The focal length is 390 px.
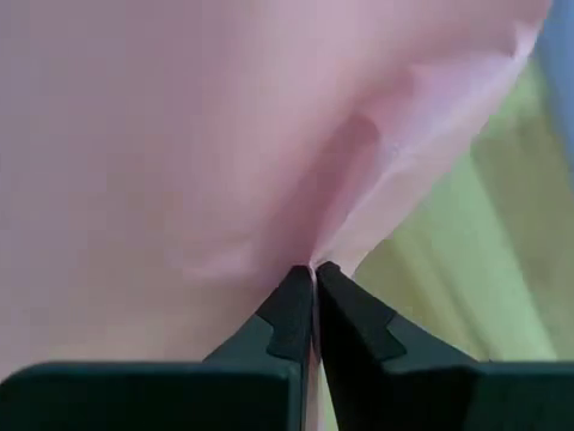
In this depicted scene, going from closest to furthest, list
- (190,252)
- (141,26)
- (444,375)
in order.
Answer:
(444,375), (141,26), (190,252)

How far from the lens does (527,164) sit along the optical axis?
0.652 feet

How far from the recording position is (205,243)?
0.692ft

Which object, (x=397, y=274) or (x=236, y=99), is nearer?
(x=236, y=99)

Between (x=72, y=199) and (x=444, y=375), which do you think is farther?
(x=72, y=199)

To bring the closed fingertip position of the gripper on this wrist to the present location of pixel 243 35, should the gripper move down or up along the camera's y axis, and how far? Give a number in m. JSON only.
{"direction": "up", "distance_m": 0.096}

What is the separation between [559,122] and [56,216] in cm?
26.3

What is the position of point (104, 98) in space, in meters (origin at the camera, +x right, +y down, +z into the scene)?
(-0.086, -0.055, 0.180)

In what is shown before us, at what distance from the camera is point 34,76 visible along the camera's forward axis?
17.4cm

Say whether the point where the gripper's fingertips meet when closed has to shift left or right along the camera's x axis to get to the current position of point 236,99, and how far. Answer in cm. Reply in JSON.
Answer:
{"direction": "left", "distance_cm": 3.2}

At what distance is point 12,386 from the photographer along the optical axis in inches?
1.27

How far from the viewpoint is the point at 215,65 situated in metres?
0.171

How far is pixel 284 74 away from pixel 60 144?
11.6cm

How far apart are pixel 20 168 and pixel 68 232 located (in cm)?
4.1

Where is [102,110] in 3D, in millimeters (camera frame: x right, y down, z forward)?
(-88, -50, 183)

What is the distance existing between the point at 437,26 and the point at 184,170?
0.133m

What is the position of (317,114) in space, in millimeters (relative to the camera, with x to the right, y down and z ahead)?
(14, -48, 183)

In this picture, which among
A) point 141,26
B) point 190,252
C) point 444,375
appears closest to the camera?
point 444,375

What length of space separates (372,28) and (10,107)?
0.563 ft

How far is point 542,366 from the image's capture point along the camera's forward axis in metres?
0.036

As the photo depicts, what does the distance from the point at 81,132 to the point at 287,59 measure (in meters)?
0.106

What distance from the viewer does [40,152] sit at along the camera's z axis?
19.3 cm

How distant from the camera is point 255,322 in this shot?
0.229ft

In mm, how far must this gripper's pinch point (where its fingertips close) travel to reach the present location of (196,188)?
109

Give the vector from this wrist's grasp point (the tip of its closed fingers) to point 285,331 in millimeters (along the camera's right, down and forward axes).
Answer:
(-9, 1, -42)

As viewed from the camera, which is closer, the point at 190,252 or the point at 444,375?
the point at 444,375

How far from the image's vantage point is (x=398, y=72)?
0.175 metres
